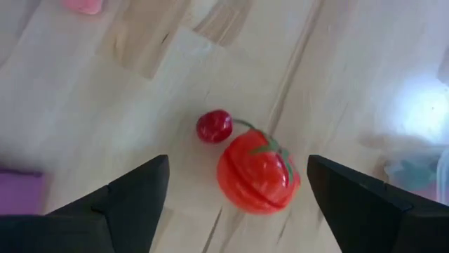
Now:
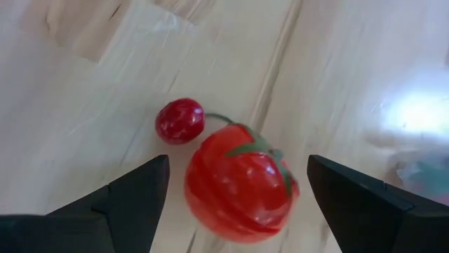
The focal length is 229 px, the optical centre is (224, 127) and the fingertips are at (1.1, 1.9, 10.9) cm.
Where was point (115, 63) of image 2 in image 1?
[164, 79]
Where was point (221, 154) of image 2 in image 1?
[244, 152]
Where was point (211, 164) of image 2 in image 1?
[236, 159]
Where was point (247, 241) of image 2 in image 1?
[261, 213]
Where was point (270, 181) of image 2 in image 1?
[279, 173]
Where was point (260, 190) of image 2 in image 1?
[271, 178]
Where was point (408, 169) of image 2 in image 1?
[394, 166]
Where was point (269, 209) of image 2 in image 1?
[278, 191]
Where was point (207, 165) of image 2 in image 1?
[233, 159]
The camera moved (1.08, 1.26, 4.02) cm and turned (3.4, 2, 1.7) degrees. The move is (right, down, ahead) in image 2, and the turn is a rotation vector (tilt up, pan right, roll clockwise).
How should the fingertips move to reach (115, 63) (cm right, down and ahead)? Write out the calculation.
In image 1: (164, 79)
Lens distortion: small
Corrected for the turn = (164, 79) rotated by (-3.4, -2, -1.7) degrees = (155, 95)
Disparity in x = 155 - 115 = 40 px
Pixels from centre = 155 - 224 = -69 px
Depth = (focal length * move right - pixels from centre * move ahead) / disparity = (229 * 1.08 - (-69) * 4.02) / 40 = (247.32 - (-277.38)) / 40 = 524.7 / 40 = 13.1 cm
Right of the camera = (x - centre x) * depth / focal length = (115 - 224) * 13.1 / 229 = -6.2 cm
Down from the camera = (y - centre y) * depth / focal length = (63 - 127) * 13.1 / 229 = -3.7 cm
From the fingertips = (right, down, depth) - fingertips = (-6.2, -3.7, 13.1) - (1.1, 1.9, 10.9) = (-7.3, -5.6, 2.2) cm
Between the fingers? no
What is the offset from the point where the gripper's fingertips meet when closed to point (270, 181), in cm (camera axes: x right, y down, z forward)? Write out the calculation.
In image 1: (279, 173)
Lens distortion: small
Corrected for the turn = (279, 173) rotated by (-3.4, -2, -1.7) degrees = (273, 185)
Disparity in y = 185 - 181 = 4 px, too small to triangulate
Depth by eye: about 10.6 cm
Right of the camera = (x - centre x) * depth / focal length = (270 - 224) * 10.6 / 229 = 2.1 cm
Down from the camera = (y - centre y) * depth / focal length = (181 - 127) * 10.6 / 229 = 2.5 cm
From the fingertips = (right, down, depth) - fingertips = (2.1, 2.5, 10.6) - (1.1, 1.9, 10.9) = (1.0, 0.6, -0.3) cm
Between the fingers? yes
